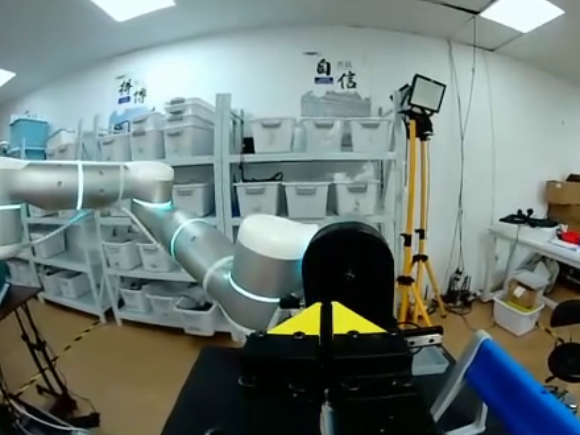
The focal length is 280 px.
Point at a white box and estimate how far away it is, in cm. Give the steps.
Pixel: (306, 197)
Edge pixels: (288, 200), (326, 200)
Span in the image = 326 - 288 = 38 px
True span: about 23.7 cm
Depth = focal length * true span / span in the image = 280 * 23.7 / 38 = 174.6 cm
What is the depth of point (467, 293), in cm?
244.8
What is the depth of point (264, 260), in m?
0.326
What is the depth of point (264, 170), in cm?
214.9
